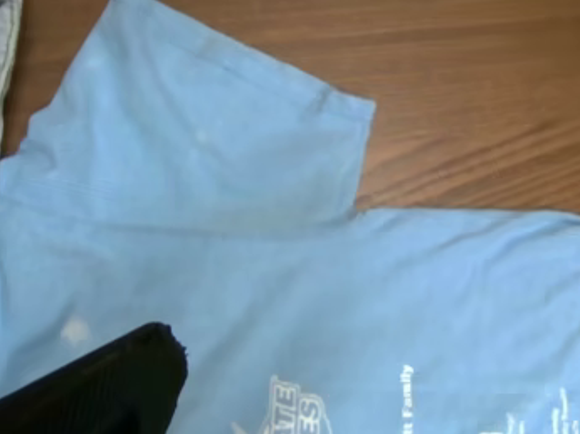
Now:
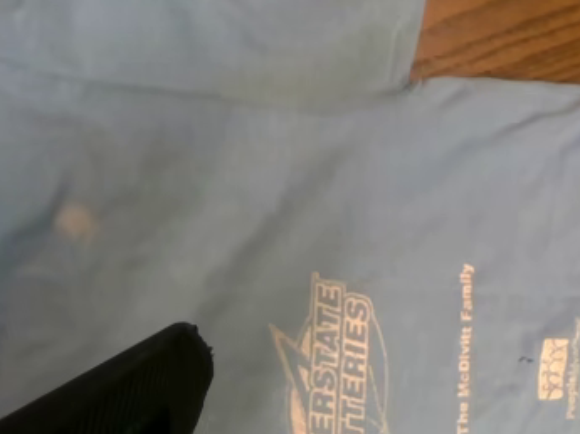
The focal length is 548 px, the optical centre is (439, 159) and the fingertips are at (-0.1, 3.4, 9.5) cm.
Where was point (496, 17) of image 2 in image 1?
[423, 159]
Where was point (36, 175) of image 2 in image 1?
[50, 296]
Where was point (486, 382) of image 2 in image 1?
out of view
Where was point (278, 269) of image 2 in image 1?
[242, 372]
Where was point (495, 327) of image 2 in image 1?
[434, 423]
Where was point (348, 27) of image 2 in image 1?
[303, 172]
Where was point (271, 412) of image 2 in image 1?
out of view
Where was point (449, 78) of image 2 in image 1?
[386, 208]
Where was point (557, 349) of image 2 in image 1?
out of view
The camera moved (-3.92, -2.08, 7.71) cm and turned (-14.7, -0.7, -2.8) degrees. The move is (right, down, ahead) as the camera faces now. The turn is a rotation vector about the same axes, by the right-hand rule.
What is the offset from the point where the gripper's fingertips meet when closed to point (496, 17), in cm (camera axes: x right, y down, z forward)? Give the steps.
Match in image 1: (423, 159)
Lens distortion: small
Without the rotation = (423, 159) rotated by (14.7, 0.7, 2.8) degrees = (433, 15)
Disparity in x = 433 − 496 = -63 px
Pixels from centre = 433 − 439 = -6 px
Depth = (focal length × move right − pixels from centre × move ahead) / disparity = (548 × (-3.92) − (-6) × 7.71) / (-63) = (-2148.16 − (-46.26)) / (-63) = -2101.9 / (-63) = 33.4 cm
Right of the camera = (x − centre x) × depth / focal length = (496 − 439) × 33.4 / 548 = 3.5 cm
Down from the camera = (y − centre y) × depth / focal length = (17 − 159) × 33.4 / 548 = -8.7 cm
Offset = (right, down, depth) − fingertips = (3.5, -8.7, 33.4) − (-0.1, 3.4, 9.5) = (3.6, -12.1, 23.9) cm
Between the fingers? no
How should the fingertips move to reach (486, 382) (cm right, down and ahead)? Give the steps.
Match in image 1: out of view, so can't triangulate
Depth by eye ≈ 32.4 cm
Right of the camera = (x − centre x) × depth / focal length = (486 − 439) × 32.4 / 548 = 2.8 cm
Down from the camera = (y − centre y) × depth / focal length = (382 − 159) × 32.4 / 548 = 13.2 cm
Offset = (right, down, depth) − fingertips = (2.8, 13.2, 32.4) − (-0.1, 3.4, 9.5) = (2.9, 9.8, 22.9) cm
Between the fingers? no
